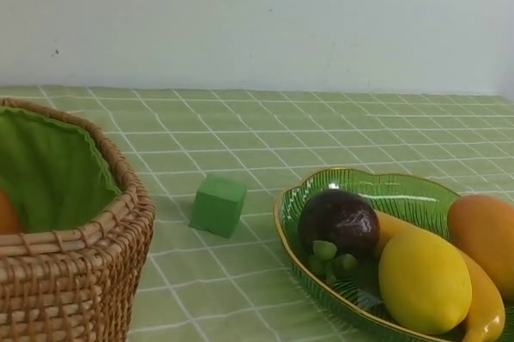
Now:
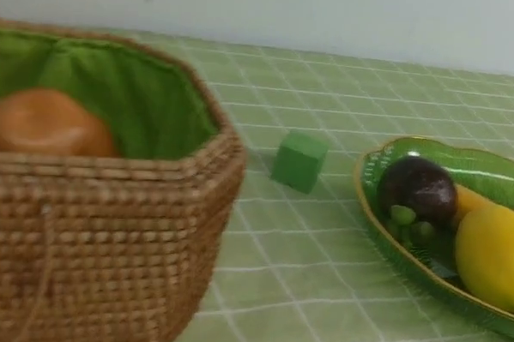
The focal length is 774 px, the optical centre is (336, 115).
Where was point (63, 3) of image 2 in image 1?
out of view
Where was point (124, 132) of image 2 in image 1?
[27, 199]
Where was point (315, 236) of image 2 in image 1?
[237, 281]
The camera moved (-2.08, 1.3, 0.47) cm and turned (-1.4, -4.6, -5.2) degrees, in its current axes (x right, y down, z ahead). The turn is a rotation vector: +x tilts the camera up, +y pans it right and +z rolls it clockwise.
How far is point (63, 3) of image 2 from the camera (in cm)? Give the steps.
Match in image 1: out of view, so can't triangulate
Depth ≈ 76.5 cm
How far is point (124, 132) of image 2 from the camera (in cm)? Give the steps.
Match in image 1: (27, 199)
Lens distortion: small
With the camera's turn undone = (27, 199) rotated by (1.4, 4.6, 5.2) degrees = (92, 153)
Disparity in x = 92 − 124 = -32 px
Pixels from centre = 92 − 336 = -244 px
Depth = (focal length × move right − pixels from centre × move ahead) ÷ disparity = (774 × (-2.08) − (-244) × 0.47) ÷ (-32) = (-1609.92 − (-114.68)) ÷ (-32) = -1495.24 ÷ (-32) = 46.7 cm
